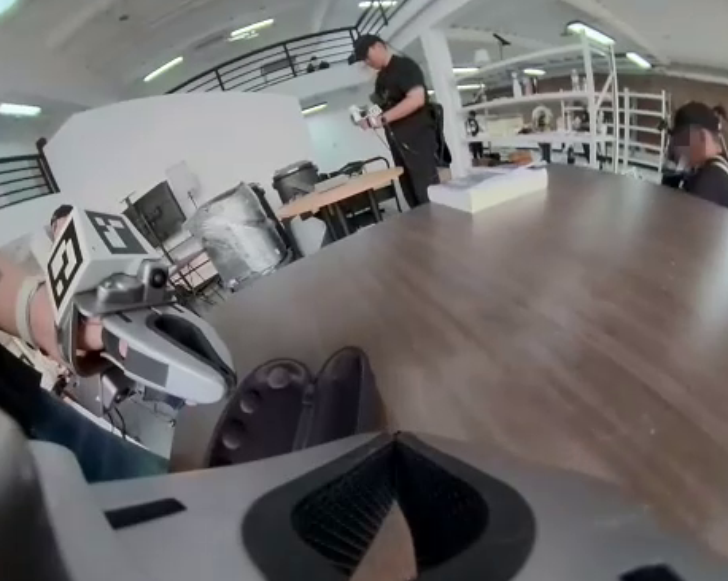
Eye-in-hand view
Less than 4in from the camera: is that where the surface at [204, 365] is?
No
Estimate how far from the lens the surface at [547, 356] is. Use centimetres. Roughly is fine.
18cm
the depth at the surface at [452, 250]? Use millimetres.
384mm
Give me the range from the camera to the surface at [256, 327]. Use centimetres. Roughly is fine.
39cm
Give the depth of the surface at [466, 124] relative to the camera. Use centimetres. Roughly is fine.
302cm
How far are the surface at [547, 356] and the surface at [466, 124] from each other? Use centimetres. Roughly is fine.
402cm
